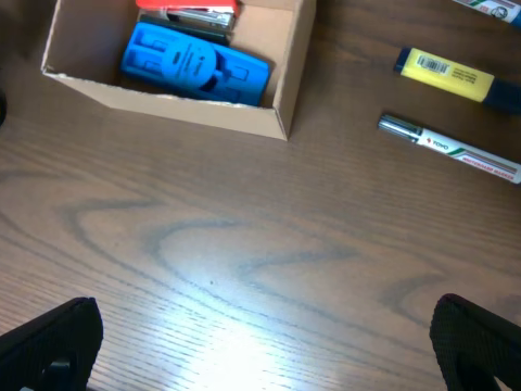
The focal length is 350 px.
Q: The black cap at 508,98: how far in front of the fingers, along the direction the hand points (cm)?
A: The forward distance from the fingertips along the gripper's pointing direction to the black cap at 508,98 is 24 centimeters.
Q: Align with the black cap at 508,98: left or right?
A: Measured against the claw, the black cap at 508,98 lies right.
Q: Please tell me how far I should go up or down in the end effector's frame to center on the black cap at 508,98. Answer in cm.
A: The up/down offset of the black cap at 508,98 from the tool axis, in the gripper's own frame, is 2 centimeters up.
